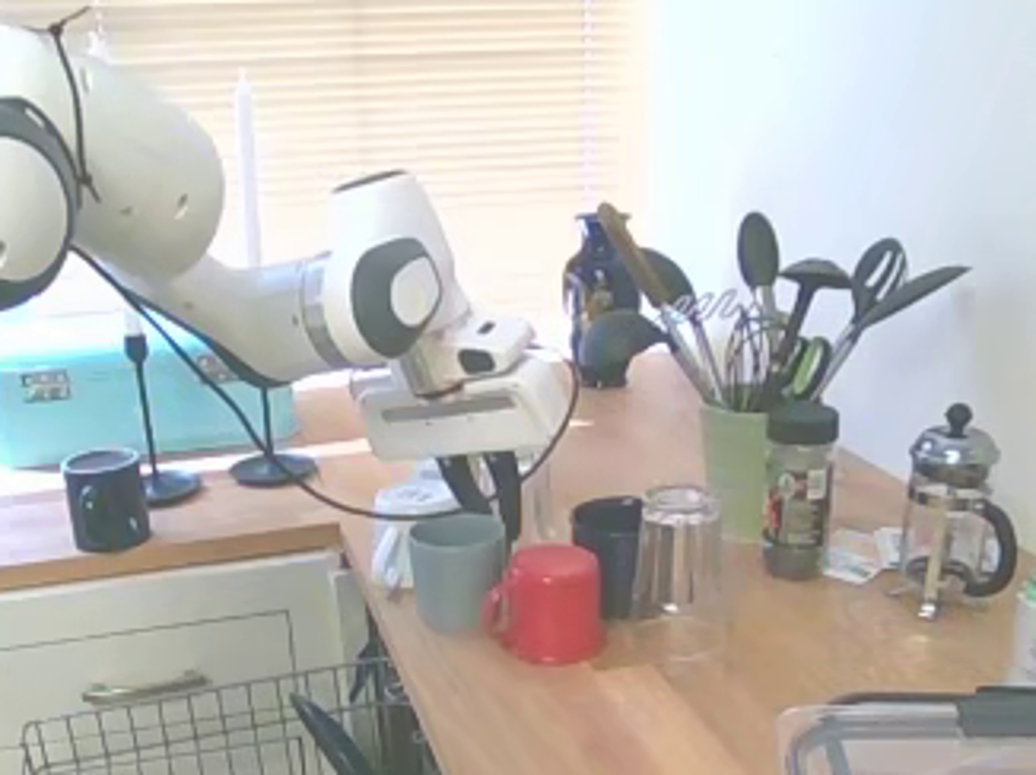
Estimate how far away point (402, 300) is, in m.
0.955
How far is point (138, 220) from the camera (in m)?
0.756
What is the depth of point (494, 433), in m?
1.085
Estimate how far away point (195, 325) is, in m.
0.954
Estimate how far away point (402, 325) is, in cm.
95.4
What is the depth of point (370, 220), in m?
0.975
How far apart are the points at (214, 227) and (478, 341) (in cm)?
29.9
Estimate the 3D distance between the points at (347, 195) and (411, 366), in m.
0.150
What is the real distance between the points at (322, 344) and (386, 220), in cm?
11.4
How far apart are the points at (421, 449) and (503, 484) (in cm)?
8.3
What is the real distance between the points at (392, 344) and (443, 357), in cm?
9.1
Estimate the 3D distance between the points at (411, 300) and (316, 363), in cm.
9.0
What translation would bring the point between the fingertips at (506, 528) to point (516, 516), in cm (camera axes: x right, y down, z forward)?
0.8, -1.1, -1.7
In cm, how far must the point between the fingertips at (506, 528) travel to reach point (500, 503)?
3.9
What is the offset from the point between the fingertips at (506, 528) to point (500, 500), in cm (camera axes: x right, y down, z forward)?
-0.8, -2.5, -3.4
